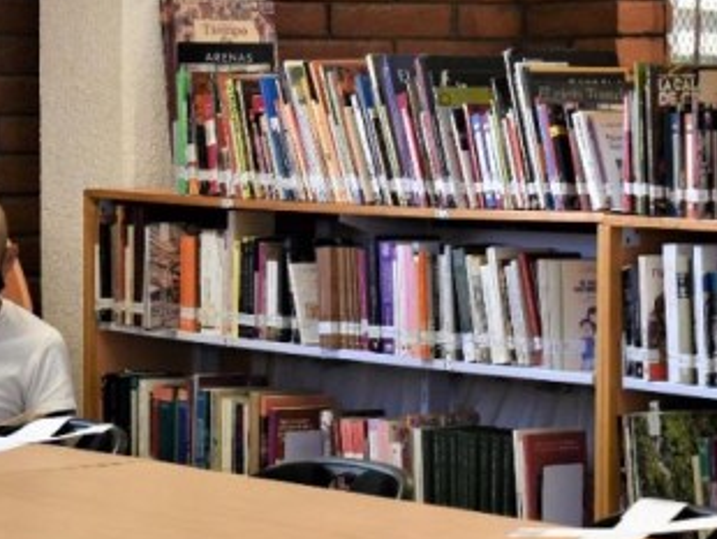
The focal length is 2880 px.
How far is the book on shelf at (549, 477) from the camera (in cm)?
625.8
